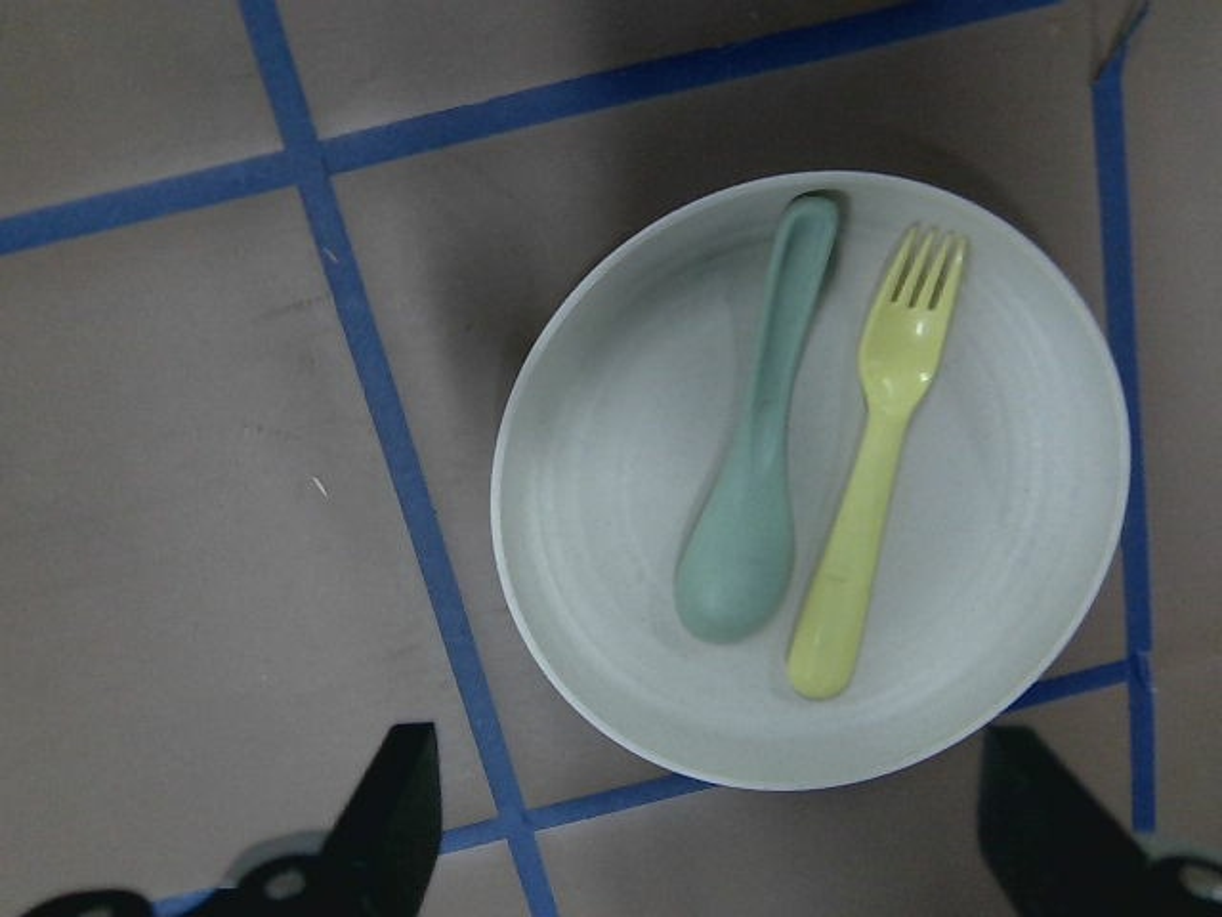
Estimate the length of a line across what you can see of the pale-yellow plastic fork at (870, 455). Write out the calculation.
Actual size ≈ 16.5 cm
Endpoints: (804, 697), (934, 227)
Apparent size = √((934 − 804)² + (697 − 227)²) = 488 px
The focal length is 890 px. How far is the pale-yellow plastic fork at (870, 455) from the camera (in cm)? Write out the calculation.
Depth = focal length × actual size / apparent size = 890 × 16.5 / 488 = 30.1 cm
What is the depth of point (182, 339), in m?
0.268
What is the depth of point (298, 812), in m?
0.327
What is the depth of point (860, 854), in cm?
35.9
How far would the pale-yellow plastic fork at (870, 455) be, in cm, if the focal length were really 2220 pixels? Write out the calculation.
Depth = focal length × actual size / apparent size = 2220 × 16.5 / 488 = 75.1 cm
